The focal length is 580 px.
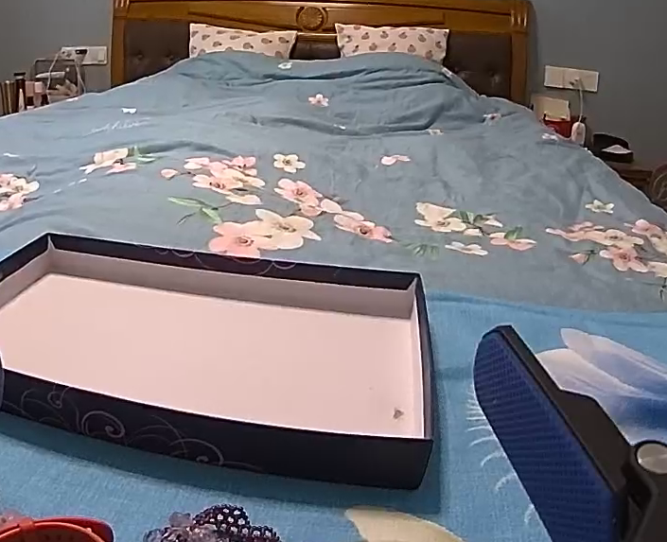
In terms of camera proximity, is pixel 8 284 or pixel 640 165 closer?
pixel 8 284

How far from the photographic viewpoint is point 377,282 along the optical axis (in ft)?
1.399

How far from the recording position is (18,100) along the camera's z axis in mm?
2280

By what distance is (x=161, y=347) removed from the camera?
1.184 feet

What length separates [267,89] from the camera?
1888 mm

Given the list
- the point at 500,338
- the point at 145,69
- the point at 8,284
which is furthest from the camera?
the point at 145,69

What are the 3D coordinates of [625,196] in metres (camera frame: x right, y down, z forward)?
(0.604, -0.128, 1.080)

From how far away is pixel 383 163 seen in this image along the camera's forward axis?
1.233 meters

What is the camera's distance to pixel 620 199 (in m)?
1.065

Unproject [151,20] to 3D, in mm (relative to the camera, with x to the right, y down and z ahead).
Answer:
(-772, -1080, 2258)

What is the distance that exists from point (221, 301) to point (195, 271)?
0.102 feet

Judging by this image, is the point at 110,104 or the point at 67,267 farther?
the point at 110,104

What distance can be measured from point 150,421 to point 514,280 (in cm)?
52.9

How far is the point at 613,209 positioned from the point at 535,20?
60.45 inches

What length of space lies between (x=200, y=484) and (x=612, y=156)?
2.416m

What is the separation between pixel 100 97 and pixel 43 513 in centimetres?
168.7

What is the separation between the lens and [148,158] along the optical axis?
0.930 m

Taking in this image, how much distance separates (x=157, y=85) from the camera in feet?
6.061

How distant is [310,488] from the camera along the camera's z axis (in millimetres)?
264

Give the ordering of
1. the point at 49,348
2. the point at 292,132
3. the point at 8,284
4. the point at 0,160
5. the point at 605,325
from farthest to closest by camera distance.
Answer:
the point at 292,132 > the point at 0,160 > the point at 605,325 > the point at 8,284 > the point at 49,348

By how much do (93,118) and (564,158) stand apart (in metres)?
1.195

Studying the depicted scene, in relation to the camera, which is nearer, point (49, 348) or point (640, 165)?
point (49, 348)

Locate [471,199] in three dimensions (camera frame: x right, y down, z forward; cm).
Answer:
(25.6, -12.5, 104.7)
